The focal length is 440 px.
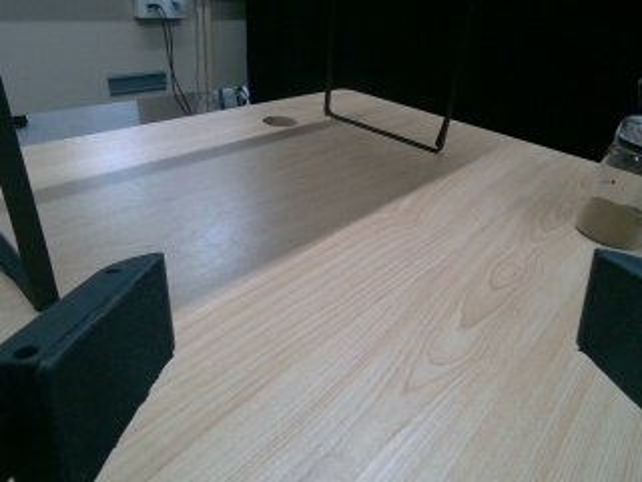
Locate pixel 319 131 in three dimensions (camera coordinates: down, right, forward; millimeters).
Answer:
(-158, -1, 633)

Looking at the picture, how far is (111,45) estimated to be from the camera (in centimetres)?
143.0

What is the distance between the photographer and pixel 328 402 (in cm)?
23.2

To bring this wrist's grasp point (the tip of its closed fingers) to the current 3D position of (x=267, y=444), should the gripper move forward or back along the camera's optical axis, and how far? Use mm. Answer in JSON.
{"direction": "forward", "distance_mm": 95}

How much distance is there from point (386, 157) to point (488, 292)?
11.02 inches

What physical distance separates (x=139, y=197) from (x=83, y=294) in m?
0.367

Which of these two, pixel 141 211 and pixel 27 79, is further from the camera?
pixel 27 79

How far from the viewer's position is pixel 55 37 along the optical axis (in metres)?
1.322

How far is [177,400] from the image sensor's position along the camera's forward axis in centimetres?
22.6

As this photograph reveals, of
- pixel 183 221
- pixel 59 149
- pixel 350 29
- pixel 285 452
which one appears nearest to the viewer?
pixel 285 452

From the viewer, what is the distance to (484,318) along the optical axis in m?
0.302

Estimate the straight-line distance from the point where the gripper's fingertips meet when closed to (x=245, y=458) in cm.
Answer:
13.6

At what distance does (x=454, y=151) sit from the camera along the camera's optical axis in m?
0.610

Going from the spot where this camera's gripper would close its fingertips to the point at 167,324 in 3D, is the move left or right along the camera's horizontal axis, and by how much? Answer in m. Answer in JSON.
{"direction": "left", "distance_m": 0.043}

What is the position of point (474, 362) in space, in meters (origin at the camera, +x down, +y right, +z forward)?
(0.074, 0.094, 0.265)

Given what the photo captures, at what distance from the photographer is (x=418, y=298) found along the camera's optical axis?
0.315 meters

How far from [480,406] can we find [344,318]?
98mm

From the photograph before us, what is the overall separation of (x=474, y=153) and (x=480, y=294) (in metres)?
0.343

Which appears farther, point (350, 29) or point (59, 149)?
point (350, 29)

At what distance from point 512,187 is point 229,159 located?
33.5cm

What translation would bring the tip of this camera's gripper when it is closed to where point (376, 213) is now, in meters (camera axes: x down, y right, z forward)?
(-0.034, 0.042, 0.311)

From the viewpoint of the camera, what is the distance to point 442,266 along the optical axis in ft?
1.162

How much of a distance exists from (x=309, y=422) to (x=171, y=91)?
1653 millimetres

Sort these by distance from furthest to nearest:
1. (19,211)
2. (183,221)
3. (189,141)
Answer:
(189,141)
(183,221)
(19,211)

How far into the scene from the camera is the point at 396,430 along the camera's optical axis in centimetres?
22.0

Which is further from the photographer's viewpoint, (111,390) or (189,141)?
(189,141)

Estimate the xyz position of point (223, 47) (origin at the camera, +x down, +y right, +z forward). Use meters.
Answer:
(-0.742, -0.373, 1.677)
